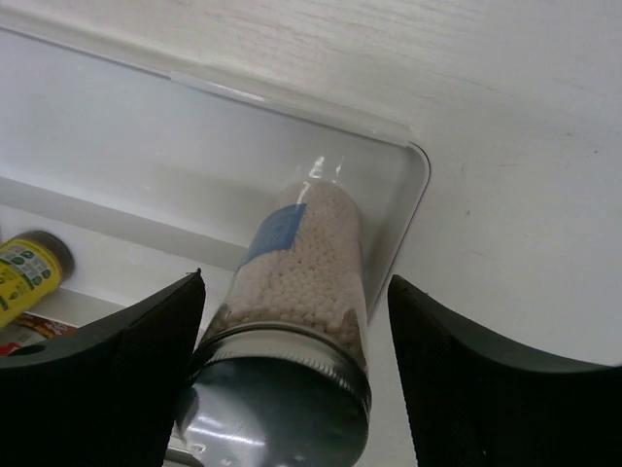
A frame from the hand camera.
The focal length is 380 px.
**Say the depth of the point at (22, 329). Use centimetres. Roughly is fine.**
approx. 26 cm

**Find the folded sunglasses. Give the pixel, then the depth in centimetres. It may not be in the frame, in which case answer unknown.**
unknown

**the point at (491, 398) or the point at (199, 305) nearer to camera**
the point at (491, 398)

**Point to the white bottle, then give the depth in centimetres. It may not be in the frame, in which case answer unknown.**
(301, 263), 14 cm

